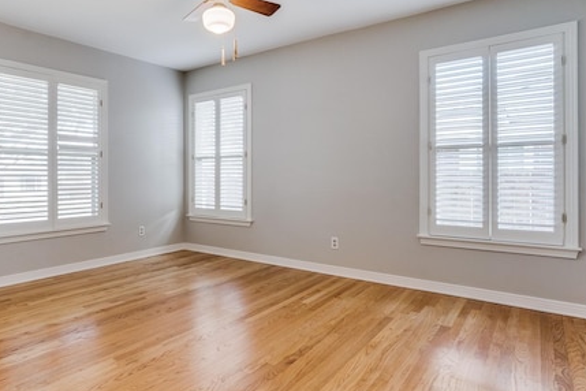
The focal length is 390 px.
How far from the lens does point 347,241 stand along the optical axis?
456cm

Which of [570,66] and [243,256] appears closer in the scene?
[570,66]

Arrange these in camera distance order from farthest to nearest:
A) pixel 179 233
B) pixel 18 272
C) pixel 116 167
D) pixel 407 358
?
pixel 179 233
pixel 116 167
pixel 18 272
pixel 407 358

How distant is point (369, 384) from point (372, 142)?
266 centimetres

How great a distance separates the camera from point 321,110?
15.3 feet

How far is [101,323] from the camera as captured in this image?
2893 mm

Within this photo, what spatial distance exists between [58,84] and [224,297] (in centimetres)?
306

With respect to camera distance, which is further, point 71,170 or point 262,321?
point 71,170

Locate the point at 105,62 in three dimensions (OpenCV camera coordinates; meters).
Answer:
(-2.40, -1.71, 4.57)

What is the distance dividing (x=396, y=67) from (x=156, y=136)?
10.7ft

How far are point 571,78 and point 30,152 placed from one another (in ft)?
16.7

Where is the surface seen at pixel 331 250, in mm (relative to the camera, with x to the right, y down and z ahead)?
(407, 630, 4673)

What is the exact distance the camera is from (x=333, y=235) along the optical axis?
15.2ft

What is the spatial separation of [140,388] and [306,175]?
3187mm

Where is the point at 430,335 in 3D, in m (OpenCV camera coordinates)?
(0.95, 0.99, 3.01)

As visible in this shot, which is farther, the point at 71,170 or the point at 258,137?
the point at 258,137

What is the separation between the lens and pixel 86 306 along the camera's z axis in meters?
3.22

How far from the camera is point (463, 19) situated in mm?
3829

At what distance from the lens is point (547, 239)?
3.59m

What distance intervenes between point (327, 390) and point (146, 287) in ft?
7.71

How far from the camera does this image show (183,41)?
14.3 ft

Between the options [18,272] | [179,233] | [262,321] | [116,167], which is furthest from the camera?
[179,233]

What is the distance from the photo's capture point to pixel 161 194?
214 inches
